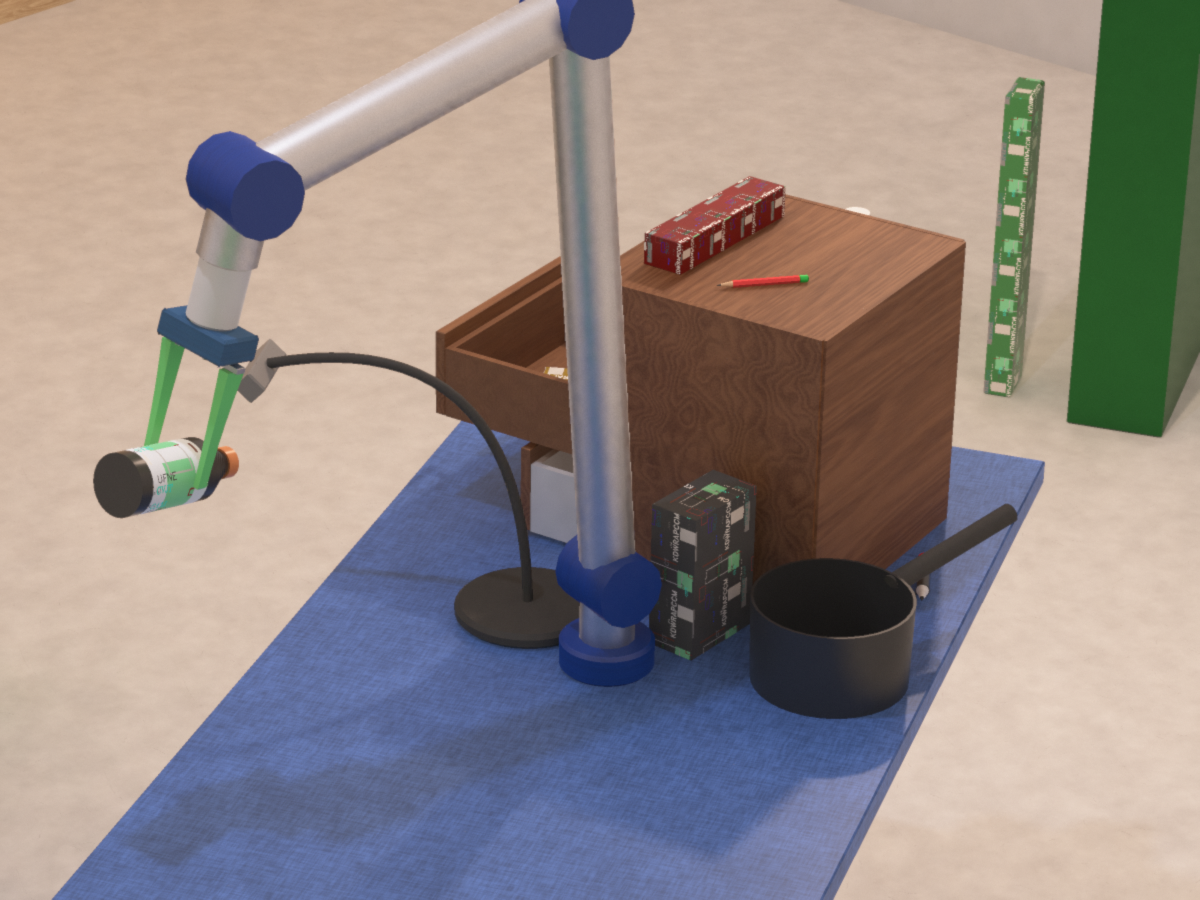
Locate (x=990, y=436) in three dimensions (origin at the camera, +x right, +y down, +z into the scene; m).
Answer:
(0.645, -0.022, 5.893)

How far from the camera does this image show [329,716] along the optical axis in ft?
11.83

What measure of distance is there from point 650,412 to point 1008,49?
391.9 cm

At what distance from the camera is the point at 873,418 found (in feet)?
12.38

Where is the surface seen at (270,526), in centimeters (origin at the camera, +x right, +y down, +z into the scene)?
(-51.4, 11.9, 556.6)

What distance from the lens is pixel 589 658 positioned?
365.5 cm

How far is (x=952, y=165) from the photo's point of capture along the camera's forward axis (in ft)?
22.81

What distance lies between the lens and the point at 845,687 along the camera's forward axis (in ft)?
11.82

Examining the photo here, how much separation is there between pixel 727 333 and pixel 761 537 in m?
0.23

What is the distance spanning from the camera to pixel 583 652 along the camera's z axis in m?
3.66

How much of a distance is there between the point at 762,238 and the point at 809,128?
328.7 cm

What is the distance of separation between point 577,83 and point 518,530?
1.914 ft

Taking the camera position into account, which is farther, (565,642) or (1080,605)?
(1080,605)

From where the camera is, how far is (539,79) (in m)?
7.33

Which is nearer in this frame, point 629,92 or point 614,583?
point 614,583

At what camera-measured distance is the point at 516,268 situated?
6.47 metres

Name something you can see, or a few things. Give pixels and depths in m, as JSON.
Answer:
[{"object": "box", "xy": [714, 225], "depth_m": 3.798}, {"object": "pencil", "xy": [766, 281], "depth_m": 3.745}]

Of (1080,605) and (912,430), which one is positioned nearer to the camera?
(912,430)
